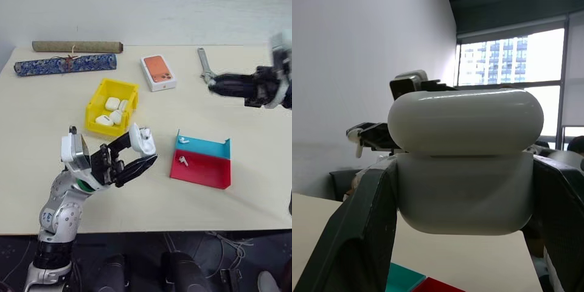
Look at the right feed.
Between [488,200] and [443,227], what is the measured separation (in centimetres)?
1.9

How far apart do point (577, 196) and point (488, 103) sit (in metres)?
0.038

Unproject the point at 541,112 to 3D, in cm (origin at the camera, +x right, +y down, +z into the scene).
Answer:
(3.4, -1.1, 8.0)

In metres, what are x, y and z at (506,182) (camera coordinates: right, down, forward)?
(0.024, 0.013, 0.085)

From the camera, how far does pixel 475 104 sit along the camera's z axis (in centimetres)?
7.9

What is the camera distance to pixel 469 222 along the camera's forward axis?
0.086m

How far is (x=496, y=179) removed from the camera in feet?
0.279

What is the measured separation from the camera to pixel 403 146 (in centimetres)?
8.7

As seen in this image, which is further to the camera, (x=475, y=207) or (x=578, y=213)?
(x=475, y=207)

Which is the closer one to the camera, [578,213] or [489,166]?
[578,213]

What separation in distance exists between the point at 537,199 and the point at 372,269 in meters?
0.060

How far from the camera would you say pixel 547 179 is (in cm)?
8.0

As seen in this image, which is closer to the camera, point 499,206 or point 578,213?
point 578,213

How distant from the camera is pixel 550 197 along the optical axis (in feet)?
0.253

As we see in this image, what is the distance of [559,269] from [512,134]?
44 mm

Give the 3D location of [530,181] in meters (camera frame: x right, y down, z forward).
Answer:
(0.033, 0.013, 0.087)

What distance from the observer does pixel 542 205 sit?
83 millimetres

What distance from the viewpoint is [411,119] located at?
81 millimetres

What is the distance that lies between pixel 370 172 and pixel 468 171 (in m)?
0.034

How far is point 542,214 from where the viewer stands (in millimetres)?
83
